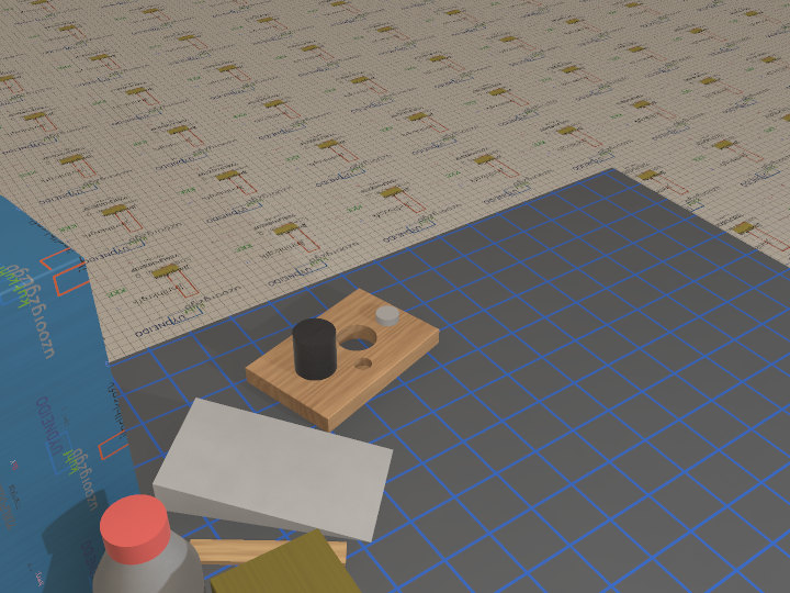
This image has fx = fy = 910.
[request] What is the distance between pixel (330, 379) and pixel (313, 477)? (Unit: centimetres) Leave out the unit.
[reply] 9.0
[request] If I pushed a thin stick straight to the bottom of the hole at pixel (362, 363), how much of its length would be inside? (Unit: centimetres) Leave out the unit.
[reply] 0.8
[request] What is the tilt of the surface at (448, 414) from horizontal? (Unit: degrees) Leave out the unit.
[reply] 0
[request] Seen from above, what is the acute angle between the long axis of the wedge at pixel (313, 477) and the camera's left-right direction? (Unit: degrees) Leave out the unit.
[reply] 10
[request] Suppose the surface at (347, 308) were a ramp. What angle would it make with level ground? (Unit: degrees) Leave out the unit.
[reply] 0
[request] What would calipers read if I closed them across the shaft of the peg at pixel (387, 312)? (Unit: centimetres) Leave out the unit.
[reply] 1.9
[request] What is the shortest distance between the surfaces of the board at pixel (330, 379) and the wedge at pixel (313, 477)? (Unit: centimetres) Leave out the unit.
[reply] 0.7
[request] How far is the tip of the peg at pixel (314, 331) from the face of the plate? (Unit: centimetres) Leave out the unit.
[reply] 3.4
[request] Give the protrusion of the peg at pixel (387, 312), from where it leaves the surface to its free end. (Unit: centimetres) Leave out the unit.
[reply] 0.6
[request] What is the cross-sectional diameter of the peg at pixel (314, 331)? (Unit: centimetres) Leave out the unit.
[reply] 3.2
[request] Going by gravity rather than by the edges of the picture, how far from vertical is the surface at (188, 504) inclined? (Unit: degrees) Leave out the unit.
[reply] 0
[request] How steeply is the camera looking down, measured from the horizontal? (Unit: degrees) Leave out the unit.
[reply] 37
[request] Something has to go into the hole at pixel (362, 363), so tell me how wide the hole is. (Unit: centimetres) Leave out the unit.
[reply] 1.4
